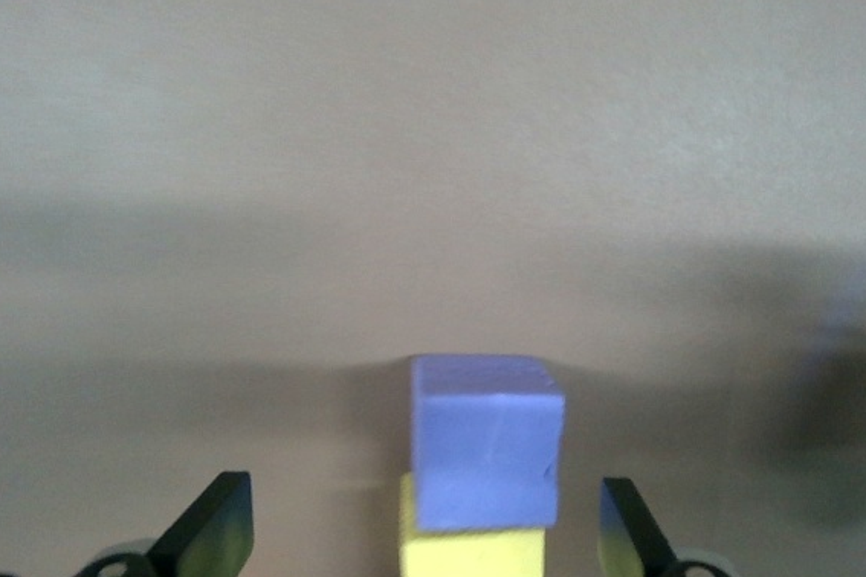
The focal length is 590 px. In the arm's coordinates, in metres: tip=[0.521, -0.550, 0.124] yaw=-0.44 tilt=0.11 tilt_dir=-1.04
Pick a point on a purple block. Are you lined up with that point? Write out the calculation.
Purple block: at (487, 411)
Spot straight below the gripper: (421, 415)
Offset right in the image ≈ 0.026 m
Offset up in the image ≈ 0.000 m
Image right, in the arm's axes = (cos(yaw), sin(yaw)) = (cos(-0.44), sin(-0.44)) = (0.905, -0.426)
Image up, in the arm's axes = (-sin(yaw), cos(yaw)) = (0.426, 0.905)
Move = offset right * image right + offset up * image up = 0.026 * (0.905, -0.426) + 0.000 * (0.426, 0.905) = (0.024, -0.011) m
New position = tip + move = (0.521, -0.550) + (0.024, -0.011) = (0.545, -0.561) m
Distance to move = sqrt(0.024^2 + (-0.011)^2) = 0.026 m
Lined up (within 0.02 m)? 0.026 >= 0.02, so no
